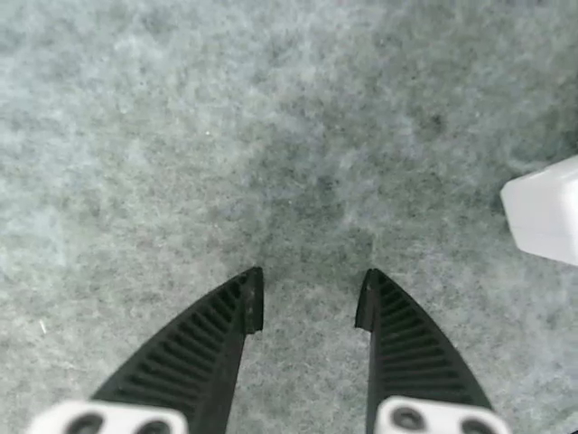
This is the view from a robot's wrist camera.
Between the white block seen at (547, 222) and the surface at (360, 251), the more distant from the lens is the surface at (360, 251).
Between the surface at (314, 117) and the surface at (415, 370), the more distant from the lens is the surface at (314, 117).
The 3D distance between the surface at (314, 117) and the white block seen at (547, 222) comes to 64 mm.
